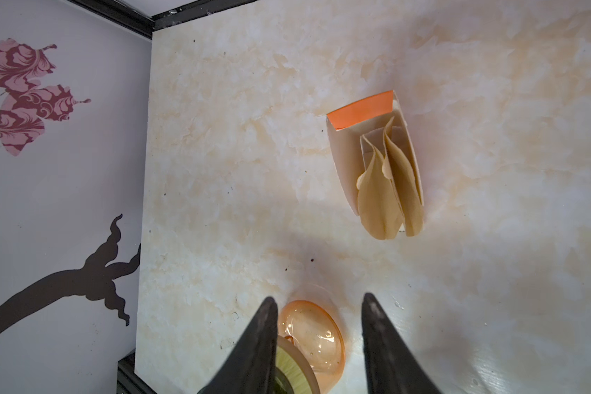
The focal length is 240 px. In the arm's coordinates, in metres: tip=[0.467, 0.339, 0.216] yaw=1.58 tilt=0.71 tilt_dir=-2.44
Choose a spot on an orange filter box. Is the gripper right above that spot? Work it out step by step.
Orange filter box: at (358, 114)
Going straight down, the gripper lands at: (392, 236)
Offset right in the image ≈ -0.009 m
Offset up in the image ≈ 0.097 m
Image right, in the arm's axes = (cos(yaw), sin(yaw)) = (cos(1.58), sin(1.58)) = (-0.009, 1.000)
Image up, in the arm's axes = (-sin(yaw), cos(yaw)) = (-1.000, -0.009)
Move = offset right × image right + offset up × image up = -0.009 × (-0.009, 1.000) + 0.097 × (-1.000, -0.009) = (-0.097, -0.010) m
New position = tip + move = (0.467, 0.339) + (-0.097, -0.010) = (0.370, 0.329) m
Length of the move = √((-0.097)² + (-0.010)²) = 0.098 m
Lined up (within 0.02 m)? 0.098 ≥ 0.02, so no
